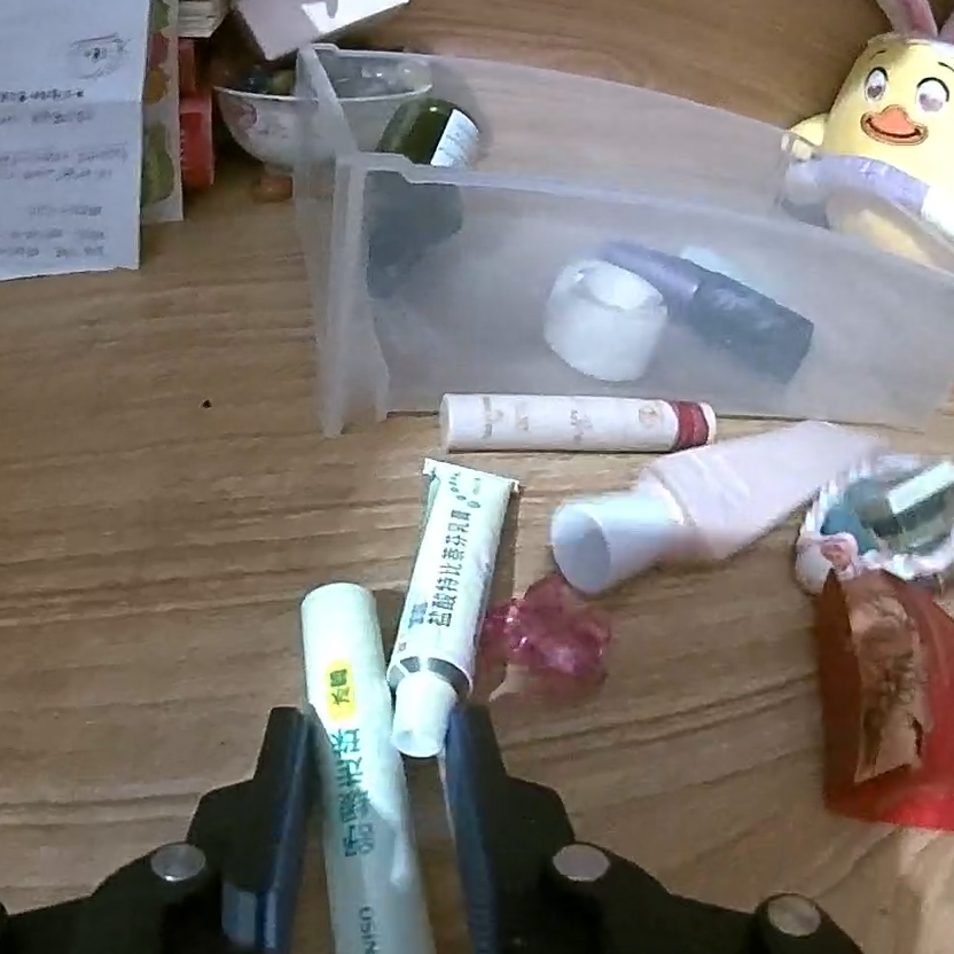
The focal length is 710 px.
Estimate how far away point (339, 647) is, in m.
0.133
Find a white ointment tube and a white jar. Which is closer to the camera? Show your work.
White ointment tube: at (456, 593), depth ≈ 13.8 cm
White jar: at (599, 318), depth ≈ 17.6 cm
Compare the depths: 13.8 < 17.6
Answer: white ointment tube
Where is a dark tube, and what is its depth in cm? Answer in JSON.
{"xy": [728, 304], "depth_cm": 17.6}
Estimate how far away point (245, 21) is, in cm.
24.2
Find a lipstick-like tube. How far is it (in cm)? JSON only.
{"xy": [571, 422], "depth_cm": 18.6}
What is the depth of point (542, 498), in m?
0.182
